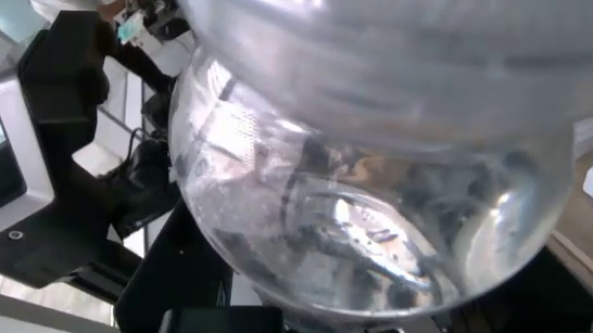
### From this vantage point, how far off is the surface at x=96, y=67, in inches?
around 7.5 inches

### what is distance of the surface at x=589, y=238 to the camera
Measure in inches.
around 19.0 inches

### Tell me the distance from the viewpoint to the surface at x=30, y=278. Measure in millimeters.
around 267 millimeters

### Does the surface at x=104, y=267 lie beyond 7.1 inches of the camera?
yep

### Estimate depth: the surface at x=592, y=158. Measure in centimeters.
around 51.0 centimeters

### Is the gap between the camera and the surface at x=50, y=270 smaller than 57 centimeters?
yep

